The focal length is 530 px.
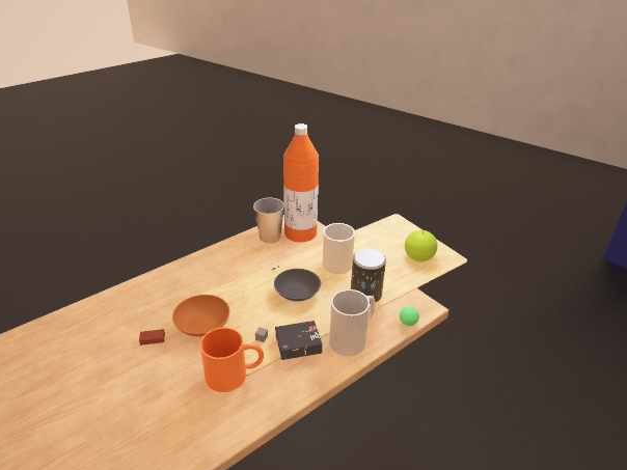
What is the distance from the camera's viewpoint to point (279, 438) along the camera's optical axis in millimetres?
1869

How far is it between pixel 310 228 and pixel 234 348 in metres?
0.453

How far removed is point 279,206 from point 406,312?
1.495ft

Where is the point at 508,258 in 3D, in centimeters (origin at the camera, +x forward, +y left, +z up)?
(273.7, -99.8, -12.3)

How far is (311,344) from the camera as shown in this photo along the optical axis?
3.540 feet

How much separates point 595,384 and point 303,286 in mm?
1468

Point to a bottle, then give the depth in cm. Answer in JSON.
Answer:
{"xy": [300, 187], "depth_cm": 132.1}

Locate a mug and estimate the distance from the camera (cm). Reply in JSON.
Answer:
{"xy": [350, 326], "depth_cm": 104.7}

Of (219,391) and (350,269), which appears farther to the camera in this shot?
(350,269)

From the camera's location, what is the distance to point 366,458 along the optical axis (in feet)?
5.949

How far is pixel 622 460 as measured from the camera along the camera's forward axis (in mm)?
1824

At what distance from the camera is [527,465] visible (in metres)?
1.802

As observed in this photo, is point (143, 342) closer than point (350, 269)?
Yes

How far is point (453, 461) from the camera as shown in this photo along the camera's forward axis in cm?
180.9

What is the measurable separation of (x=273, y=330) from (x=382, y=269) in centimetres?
27.2

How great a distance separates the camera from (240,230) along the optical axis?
2901 millimetres

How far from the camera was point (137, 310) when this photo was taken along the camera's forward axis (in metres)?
1.195

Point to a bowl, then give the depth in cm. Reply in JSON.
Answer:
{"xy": [200, 314], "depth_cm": 117.8}

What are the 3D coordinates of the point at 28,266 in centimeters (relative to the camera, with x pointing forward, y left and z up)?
(262.2, 140.1, -15.3)

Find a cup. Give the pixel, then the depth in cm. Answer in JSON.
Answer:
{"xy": [269, 221], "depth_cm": 136.0}

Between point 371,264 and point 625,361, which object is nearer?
point 371,264
